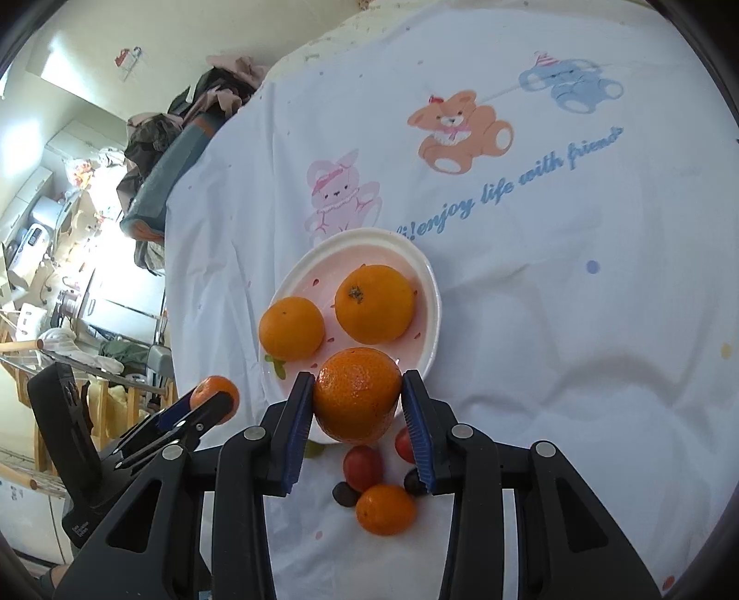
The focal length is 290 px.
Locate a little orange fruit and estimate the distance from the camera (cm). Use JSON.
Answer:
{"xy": [386, 509], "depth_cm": 15.9}

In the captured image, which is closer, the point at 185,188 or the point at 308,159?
the point at 308,159

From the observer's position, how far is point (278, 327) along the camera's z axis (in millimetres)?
252

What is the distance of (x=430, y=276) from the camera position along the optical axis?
0.685 feet

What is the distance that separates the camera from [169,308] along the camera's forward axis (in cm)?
45.4

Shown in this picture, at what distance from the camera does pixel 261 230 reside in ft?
1.30

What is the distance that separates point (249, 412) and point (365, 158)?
335 millimetres

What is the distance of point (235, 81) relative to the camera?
0.84 metres

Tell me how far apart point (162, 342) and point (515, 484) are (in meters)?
2.64

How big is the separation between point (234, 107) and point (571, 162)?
0.97m

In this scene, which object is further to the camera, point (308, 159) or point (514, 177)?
point (308, 159)

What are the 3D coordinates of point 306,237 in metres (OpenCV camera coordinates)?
(-0.065, -0.087, 0.346)

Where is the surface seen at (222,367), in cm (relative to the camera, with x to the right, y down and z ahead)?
(-17.6, 7.8, 33.3)

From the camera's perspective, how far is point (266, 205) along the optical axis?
0.41 metres

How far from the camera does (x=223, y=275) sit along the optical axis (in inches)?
16.29

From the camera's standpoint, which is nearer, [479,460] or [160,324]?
[479,460]

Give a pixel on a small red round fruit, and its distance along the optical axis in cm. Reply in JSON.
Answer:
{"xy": [363, 467], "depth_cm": 19.2}

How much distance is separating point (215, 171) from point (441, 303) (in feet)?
1.92

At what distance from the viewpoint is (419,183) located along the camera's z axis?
0.26m
